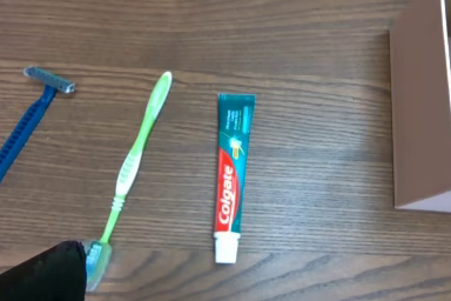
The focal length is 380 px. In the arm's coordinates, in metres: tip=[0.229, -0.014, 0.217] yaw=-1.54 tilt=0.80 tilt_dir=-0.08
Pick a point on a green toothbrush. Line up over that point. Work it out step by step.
Green toothbrush: at (133, 167)
Going straight down, the gripper lands at: (241, 260)
Gap right in the image ≈ -0.093 m
Gap up in the image ≈ 0.072 m
Image right, in the arm's axes = (cos(yaw), sin(yaw)) = (cos(-1.54), sin(-1.54)) = (0.031, -1.000)
Image up, in the arm's axes = (-sin(yaw), cos(yaw)) = (1.000, 0.031)
Move = gap right × image right + gap up × image up = -0.093 × (0.031, -1.000) + 0.072 × (1.000, 0.031) = (0.069, 0.095) m
New position = tip + move = (0.229, -0.014) + (0.069, 0.095) = (0.298, 0.081) m
Length of the move = √(0.069² + 0.095²) = 0.117 m
Lined up before moving (within 0.02 m)? 0.117 ≥ 0.02, so no
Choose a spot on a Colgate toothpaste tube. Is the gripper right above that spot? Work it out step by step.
Colgate toothpaste tube: at (229, 176)
Going straight down, the gripper lands at: (241, 260)
Gap right in the image ≈ -0.013 m
Gap up in the image ≈ 0.064 m
Image right, in the arm's axes = (cos(yaw), sin(yaw)) = (cos(-1.54), sin(-1.54)) = (0.031, -1.000)
Image up, in the arm's axes = (-sin(yaw), cos(yaw)) = (1.000, 0.031)
Move = gap right × image right + gap up × image up = -0.013 × (0.031, -1.000) + 0.064 × (1.000, 0.031) = (0.064, 0.015) m
New position = tip + move = (0.229, -0.014) + (0.064, 0.015) = (0.293, 0.001) m
Length of the move = √(0.064² + 0.015²) = 0.066 m
Lined up (within 0.02 m)? 0.066 ≥ 0.02, so no
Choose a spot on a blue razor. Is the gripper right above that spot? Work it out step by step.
Blue razor: at (22, 131)
Going straight down, the gripper lands at: (241, 260)
Gap right in the image ≈ -0.188 m
Gap up in the image ≈ 0.101 m
Image right, in the arm's axes = (cos(yaw), sin(yaw)) = (cos(-1.54), sin(-1.54)) = (0.031, -1.000)
Image up, in the arm's axes = (-sin(yaw), cos(yaw)) = (1.000, 0.031)
Move = gap right × image right + gap up × image up = -0.188 × (0.031, -1.000) + 0.101 × (1.000, 0.031) = (0.095, 0.191) m
New position = tip + move = (0.229, -0.014) + (0.095, 0.191) = (0.324, 0.177) m
Length of the move = √(0.095² + 0.191²) = 0.213 m
Lined up (within 0.02 m)? 0.213 ≥ 0.02, so no
